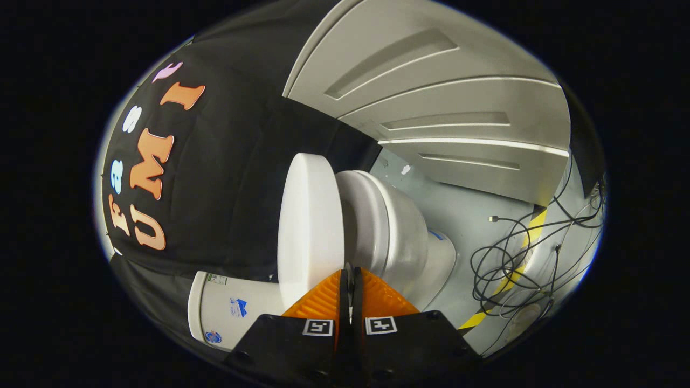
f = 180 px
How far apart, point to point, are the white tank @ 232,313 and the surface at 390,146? Just about 0.633 m.
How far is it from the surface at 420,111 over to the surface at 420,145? My estimate is 0.110 m.
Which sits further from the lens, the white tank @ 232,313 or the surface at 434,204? The surface at 434,204 is further away.
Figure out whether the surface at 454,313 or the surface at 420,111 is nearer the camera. The surface at 420,111, by the look of it.
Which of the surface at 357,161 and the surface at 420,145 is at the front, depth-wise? The surface at 420,145 is closest.
